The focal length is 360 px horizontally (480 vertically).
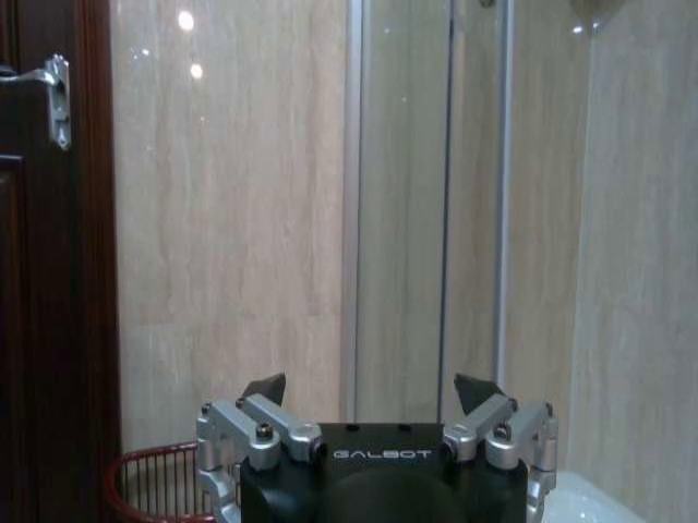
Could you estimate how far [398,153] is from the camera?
38.25 inches

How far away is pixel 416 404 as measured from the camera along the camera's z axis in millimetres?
1029

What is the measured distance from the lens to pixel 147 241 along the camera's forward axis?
786mm

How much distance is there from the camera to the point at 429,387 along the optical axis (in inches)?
40.41

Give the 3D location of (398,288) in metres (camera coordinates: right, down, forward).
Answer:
(0.128, 0.045, 0.982)

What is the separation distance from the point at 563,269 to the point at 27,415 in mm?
1551

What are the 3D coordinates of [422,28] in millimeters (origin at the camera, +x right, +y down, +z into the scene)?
(195, -490, 982)

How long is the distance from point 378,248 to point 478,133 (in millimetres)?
420

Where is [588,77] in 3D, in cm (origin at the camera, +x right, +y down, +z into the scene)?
(80.8, -48.2, 121.4)

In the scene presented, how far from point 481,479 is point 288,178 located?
0.81m

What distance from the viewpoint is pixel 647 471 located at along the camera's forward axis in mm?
1032

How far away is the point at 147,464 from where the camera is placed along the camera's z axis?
793mm

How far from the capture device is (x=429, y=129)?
39.62 inches

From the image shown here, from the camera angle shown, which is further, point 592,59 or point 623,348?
point 592,59

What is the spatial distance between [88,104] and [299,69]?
1.463 ft

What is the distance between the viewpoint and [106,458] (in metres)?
0.77

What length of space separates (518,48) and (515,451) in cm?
120.5

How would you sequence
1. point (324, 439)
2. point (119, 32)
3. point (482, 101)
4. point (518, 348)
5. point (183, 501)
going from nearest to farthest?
point (324, 439)
point (119, 32)
point (183, 501)
point (482, 101)
point (518, 348)

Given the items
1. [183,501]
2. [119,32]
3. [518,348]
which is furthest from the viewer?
[518,348]

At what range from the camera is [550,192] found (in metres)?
1.19

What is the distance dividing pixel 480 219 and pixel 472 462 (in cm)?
103.5

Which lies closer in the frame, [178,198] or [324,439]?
[324,439]
